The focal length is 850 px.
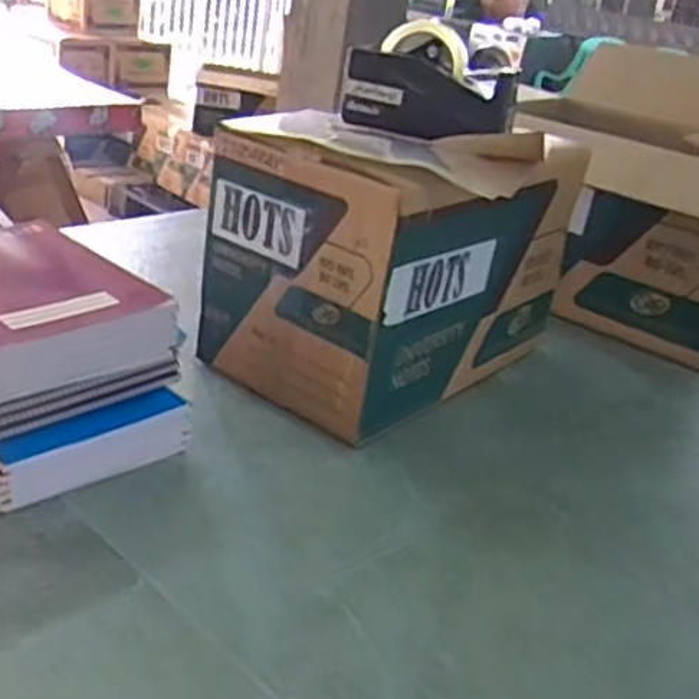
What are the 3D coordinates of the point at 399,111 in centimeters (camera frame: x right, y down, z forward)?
(5.9, -28.6, 101.8)

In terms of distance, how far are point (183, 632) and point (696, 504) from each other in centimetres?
57.9

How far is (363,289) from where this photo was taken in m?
0.87

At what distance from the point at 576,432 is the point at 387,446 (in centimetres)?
25.4

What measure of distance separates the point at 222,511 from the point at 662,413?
58.8 centimetres

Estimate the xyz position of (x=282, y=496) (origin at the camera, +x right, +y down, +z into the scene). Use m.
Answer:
(-0.066, 0.143, 0.832)

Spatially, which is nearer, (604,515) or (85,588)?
(85,588)

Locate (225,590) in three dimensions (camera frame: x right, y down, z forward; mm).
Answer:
(-104, 200, 713)

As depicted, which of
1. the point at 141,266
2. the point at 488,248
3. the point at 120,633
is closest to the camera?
the point at 120,633

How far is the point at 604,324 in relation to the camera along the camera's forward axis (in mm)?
1296

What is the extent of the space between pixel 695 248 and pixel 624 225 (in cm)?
10.1

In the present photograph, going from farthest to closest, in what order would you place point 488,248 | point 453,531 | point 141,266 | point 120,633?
point 141,266, point 488,248, point 453,531, point 120,633

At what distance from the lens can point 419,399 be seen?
1.00 m

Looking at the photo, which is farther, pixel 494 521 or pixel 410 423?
pixel 410 423

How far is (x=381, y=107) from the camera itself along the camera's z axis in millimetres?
1014

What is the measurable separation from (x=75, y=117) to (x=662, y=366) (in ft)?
5.99

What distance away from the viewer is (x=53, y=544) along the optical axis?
2.366 ft

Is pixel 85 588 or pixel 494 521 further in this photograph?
pixel 494 521

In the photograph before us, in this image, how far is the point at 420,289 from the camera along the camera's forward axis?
0.92 meters

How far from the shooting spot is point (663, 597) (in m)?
0.80

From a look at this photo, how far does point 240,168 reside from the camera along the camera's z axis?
0.94 metres

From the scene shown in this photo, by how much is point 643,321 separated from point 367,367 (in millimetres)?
580

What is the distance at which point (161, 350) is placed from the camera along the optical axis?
0.82 metres
